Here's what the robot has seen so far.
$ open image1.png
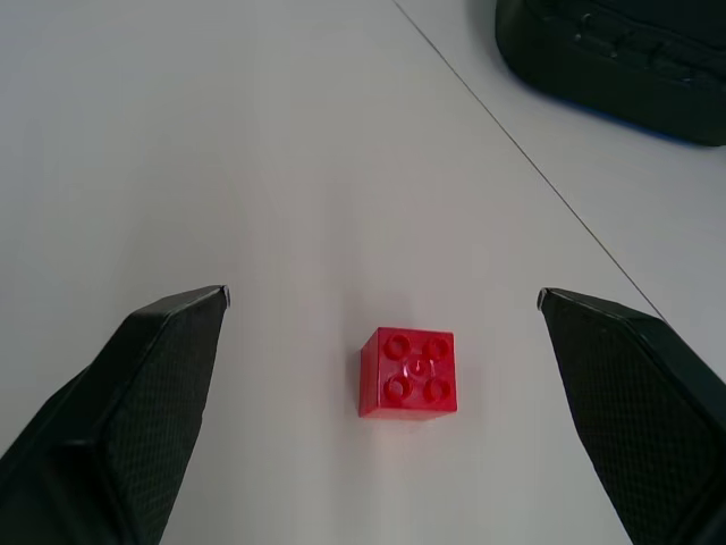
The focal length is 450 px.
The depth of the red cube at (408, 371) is 6.6 inches.
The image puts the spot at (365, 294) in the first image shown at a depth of 8.5 inches.
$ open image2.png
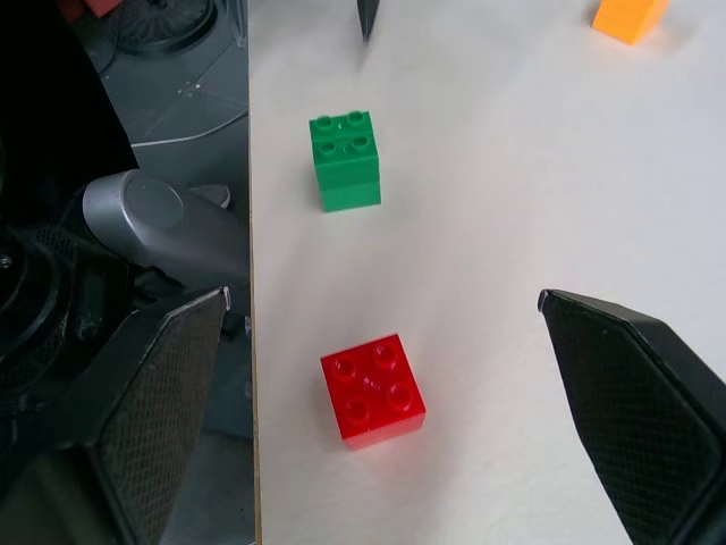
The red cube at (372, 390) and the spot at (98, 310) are 9.5 inches apart.
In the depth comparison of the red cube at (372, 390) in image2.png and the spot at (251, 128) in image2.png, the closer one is the red cube at (372, 390) in image2.png.
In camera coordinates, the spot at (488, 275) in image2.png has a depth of 8.5 inches.
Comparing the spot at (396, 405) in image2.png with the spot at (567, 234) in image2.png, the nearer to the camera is the spot at (396, 405) in image2.png.
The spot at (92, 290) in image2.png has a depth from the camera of 12.3 inches.
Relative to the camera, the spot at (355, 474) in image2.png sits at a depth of 6.9 inches.
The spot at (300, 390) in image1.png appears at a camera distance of 7.5 inches.
